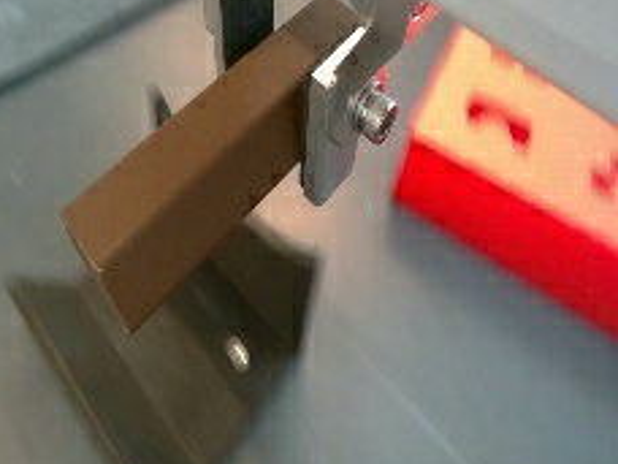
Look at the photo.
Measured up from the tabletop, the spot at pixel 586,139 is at 5.0 cm.
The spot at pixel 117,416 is 2.7 cm above the tabletop.
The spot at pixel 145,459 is 2.7 cm above the tabletop.
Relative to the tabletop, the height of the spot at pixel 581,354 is 0.0 cm.
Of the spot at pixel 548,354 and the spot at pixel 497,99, the spot at pixel 497,99 is higher.
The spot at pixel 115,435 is 3.3 cm above the tabletop.
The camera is 22.7 cm above the tabletop.
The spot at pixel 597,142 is 4.9 cm above the tabletop.
